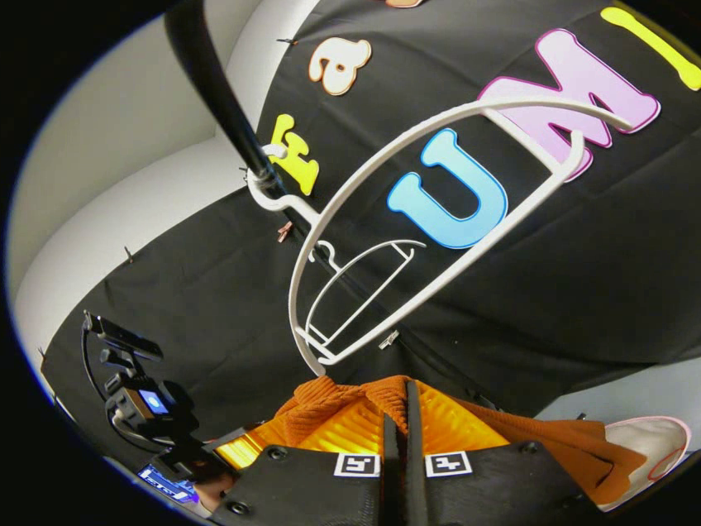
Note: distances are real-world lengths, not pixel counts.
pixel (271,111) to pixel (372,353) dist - 1256 mm
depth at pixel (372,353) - 1096 mm
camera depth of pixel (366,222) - 901 mm
